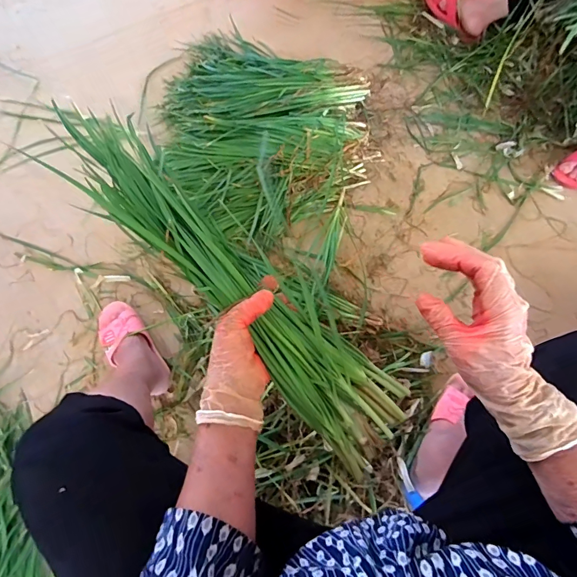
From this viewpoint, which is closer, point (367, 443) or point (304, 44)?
point (367, 443)

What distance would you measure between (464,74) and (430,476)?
1.125m

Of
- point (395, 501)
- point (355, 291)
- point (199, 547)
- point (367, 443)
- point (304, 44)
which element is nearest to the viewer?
point (199, 547)

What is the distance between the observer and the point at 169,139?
3.520 ft

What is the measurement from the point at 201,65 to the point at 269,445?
109.6 centimetres

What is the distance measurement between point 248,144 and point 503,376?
0.827m

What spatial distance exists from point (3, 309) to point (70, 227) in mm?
255

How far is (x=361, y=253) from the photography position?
91.8 cm

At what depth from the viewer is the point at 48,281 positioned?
0.943m

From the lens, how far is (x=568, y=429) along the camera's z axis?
12.37 inches

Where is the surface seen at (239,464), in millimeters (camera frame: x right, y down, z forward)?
(-48, 173, 372)

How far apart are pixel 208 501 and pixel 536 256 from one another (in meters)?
0.921

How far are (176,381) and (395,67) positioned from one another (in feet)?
3.634

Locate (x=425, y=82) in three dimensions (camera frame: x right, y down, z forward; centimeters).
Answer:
(41.4, -62.2, 114.5)

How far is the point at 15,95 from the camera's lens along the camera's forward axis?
1.209 metres

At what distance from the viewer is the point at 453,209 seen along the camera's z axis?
3.202 ft

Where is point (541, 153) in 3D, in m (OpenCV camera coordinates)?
(0.685, -0.365, 1.024)

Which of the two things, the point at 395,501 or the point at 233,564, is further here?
the point at 395,501

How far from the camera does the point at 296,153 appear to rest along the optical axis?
95.4cm

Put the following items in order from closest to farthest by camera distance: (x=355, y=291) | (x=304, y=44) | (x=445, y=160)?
(x=355, y=291) < (x=445, y=160) < (x=304, y=44)

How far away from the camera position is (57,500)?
353 mm

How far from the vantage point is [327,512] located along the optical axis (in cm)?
65.9

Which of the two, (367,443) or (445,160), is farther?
(445,160)
